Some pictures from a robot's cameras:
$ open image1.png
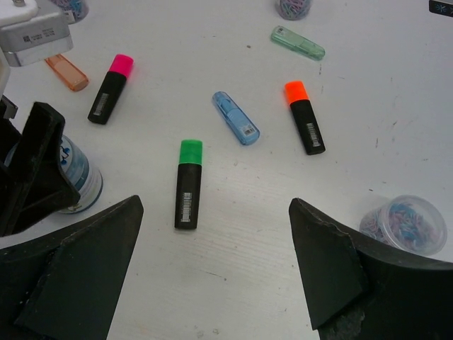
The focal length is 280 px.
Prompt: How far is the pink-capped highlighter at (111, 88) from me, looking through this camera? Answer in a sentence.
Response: The pink-capped highlighter at (111, 88) lies at roughly 35.7 cm from the camera.

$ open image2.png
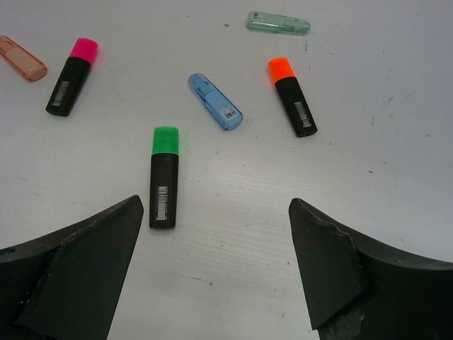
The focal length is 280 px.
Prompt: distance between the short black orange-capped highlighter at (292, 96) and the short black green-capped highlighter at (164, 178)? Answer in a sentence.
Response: Taking depth into account, the short black orange-capped highlighter at (292, 96) and the short black green-capped highlighter at (164, 178) are 16.9 cm apart.

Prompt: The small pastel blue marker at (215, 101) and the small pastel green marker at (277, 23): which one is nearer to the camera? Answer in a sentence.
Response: When the small pastel blue marker at (215, 101) and the small pastel green marker at (277, 23) are compared by distance to the camera, the closer is the small pastel blue marker.

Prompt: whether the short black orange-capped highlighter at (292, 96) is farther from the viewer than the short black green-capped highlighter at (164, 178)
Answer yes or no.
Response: yes

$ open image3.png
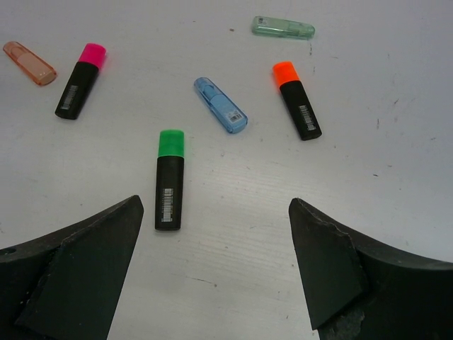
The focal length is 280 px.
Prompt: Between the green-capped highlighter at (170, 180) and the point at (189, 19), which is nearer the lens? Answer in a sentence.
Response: Between the point at (189, 19) and the green-capped highlighter at (170, 180), the lens is nearest to the green-capped highlighter at (170, 180).

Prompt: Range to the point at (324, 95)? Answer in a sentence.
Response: In camera coordinates, the point at (324, 95) has a depth of 33.7 cm.

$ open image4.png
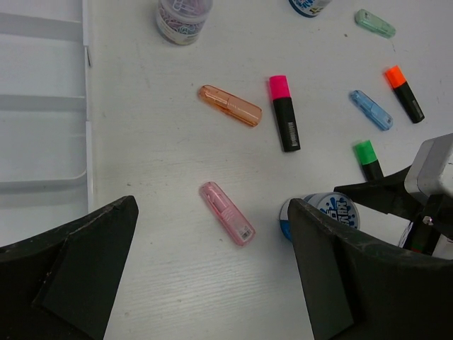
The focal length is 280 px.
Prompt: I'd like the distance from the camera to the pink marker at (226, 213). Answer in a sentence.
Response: The pink marker at (226, 213) appears at a camera distance of 32.0 cm.

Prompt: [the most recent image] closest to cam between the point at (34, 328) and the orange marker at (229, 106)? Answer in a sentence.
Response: Comparing how far the point at (34, 328) and the orange marker at (229, 106) are from the camera, the nearer is the point at (34, 328).

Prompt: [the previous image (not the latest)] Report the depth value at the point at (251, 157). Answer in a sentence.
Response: The distance between the lens and the point at (251, 157) is 29.9 cm.

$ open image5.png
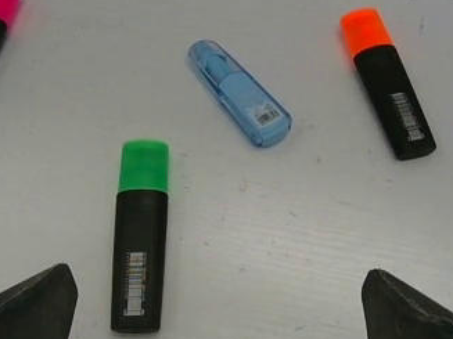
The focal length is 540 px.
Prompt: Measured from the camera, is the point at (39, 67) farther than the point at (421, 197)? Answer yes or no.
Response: yes

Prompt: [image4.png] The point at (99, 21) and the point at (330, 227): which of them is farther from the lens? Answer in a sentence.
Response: Out of the point at (99, 21) and the point at (330, 227), the one further from the camera is the point at (99, 21).

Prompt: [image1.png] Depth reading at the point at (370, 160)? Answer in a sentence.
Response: Along the camera's viewing axis, the point at (370, 160) is 34.6 cm out.

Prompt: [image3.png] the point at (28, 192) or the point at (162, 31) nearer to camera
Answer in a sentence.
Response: Looking at the point at (28, 192) and the point at (162, 31), the camera sits closer to the point at (28, 192).

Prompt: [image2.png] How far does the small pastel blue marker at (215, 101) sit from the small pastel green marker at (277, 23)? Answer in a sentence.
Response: From the small pastel green marker at (277, 23) to the small pastel blue marker at (215, 101) it is 15.7 cm.

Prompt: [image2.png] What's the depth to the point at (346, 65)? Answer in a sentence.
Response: The camera is separated from the point at (346, 65) by 35.5 cm.

